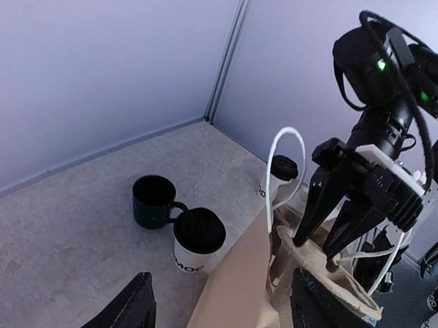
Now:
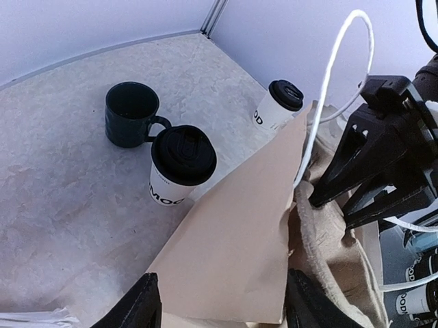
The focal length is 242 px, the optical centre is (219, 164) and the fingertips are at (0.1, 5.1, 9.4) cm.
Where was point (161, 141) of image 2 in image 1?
[181, 222]
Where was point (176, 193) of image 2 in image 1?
[197, 261]
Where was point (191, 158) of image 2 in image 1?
[205, 232]
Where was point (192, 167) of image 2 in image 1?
[207, 239]
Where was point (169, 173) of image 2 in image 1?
[190, 246]
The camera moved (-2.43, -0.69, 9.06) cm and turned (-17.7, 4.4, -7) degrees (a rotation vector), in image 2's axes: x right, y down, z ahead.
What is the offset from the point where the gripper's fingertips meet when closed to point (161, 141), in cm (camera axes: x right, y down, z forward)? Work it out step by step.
Same point in image 1: (181, 222)
Lens distortion: small
Corrected for the turn = (181, 222) rotated by (17.7, -4.4, 7) degrees = (160, 140)
Shift in x = 160 - 161 = -1 px, too small to triangulate
Estimated depth ≈ 30.3 cm
Right of the camera = (x - centre x) × depth / focal length = (161 - 219) × 30.3 / 242 = -7.3 cm
Down from the camera = (y - centre y) × depth / focal length = (141 - 164) × 30.3 / 242 = -2.9 cm
From the fingertips = (right, down, depth) - fingertips = (-7.3, -2.9, 30.3) - (0.1, 5.1, 9.4) = (-7.4, -8.0, 20.9) cm
Between the fingers? no
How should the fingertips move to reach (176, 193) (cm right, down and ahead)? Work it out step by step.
Same point in image 1: (197, 261)
Lens distortion: too large to triangulate
Estimated depth ≈ 33.6 cm
Right of the camera = (x - centre x) × depth / focal length = (176 - 219) × 33.6 / 242 = -6.0 cm
Down from the camera = (y - centre y) × depth / focal length = (193 - 164) × 33.6 / 242 = 4.0 cm
From the fingertips = (right, down, depth) - fingertips = (-6.0, 4.0, 33.6) - (0.1, 5.1, 9.4) = (-6.1, -1.1, 24.2) cm
Between the fingers? no
